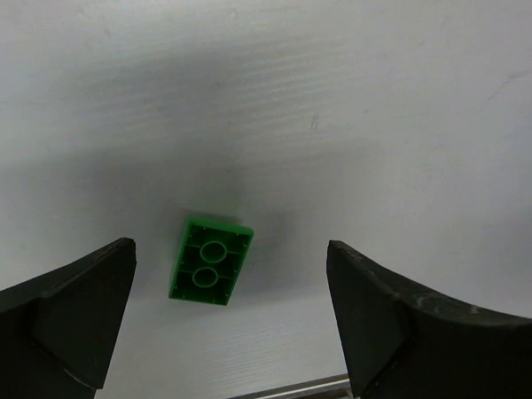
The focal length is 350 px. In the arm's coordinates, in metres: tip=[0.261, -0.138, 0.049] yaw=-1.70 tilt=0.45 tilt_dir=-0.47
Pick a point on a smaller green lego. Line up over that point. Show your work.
Smaller green lego: pixel (214, 248)
Going straight down, the gripper lands at: (224, 226)
Offset right in the picture ≈ -0.005 m
Offset up in the picture ≈ -0.014 m
Picture right, in the arm's axes = (cos(yaw), sin(yaw)) = (cos(-1.70), sin(-1.70)) = (-0.129, -0.992)
Picture up, in the arm's axes = (-sin(yaw), cos(yaw)) = (0.992, -0.129)
Move = offset right × picture right + offset up × picture up = -0.005 × (-0.129, -0.992) + (-0.014) × (0.992, -0.129) = (-0.013, 0.007) m
Goal = tip + move = (0.261, -0.138) + (-0.013, 0.007) = (0.248, -0.131) m
Distance to move = √((-0.013)² + 0.007²) = 0.015 m
Lined up already (within 0.02 m)? 0.015 < 0.02, so yes
